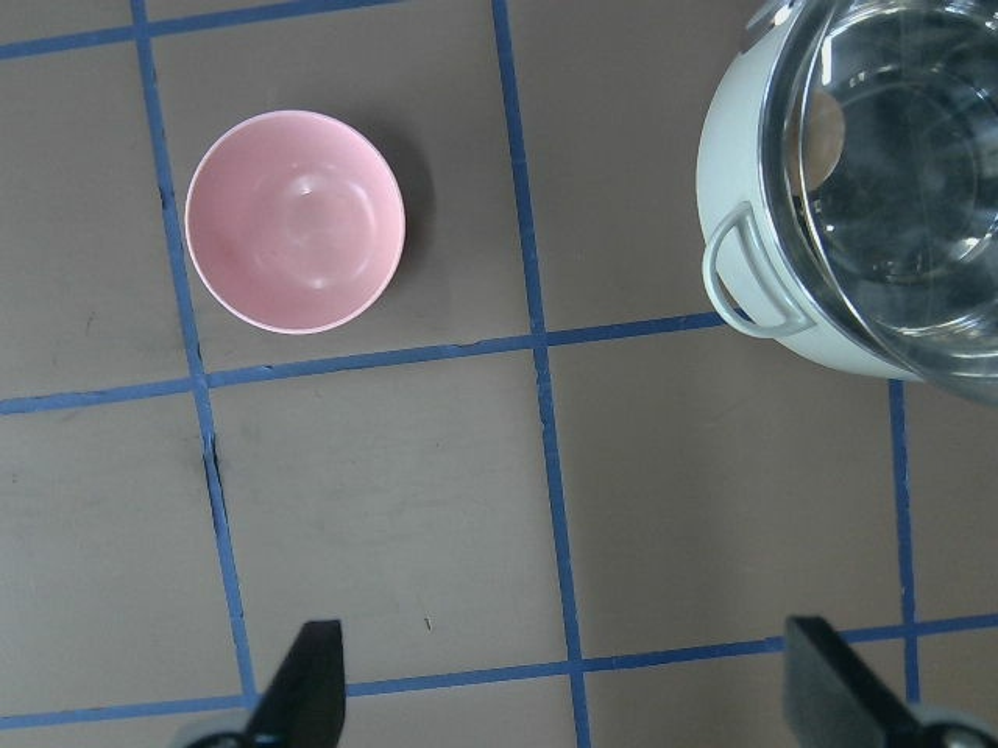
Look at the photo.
Q: Along the direction of approach, how far does the small pink bowl seen at (297, 217) lie ahead of the tips?
A: ~34.0cm
Q: In the picture from the camera on the wrist, what's the up/down difference between the small pink bowl seen at (297, 217) and the gripper's direction line?
A: up: 13.0cm
Q: The small pink bowl seen at (297, 217), relative to the gripper: left side or right side?
A: left
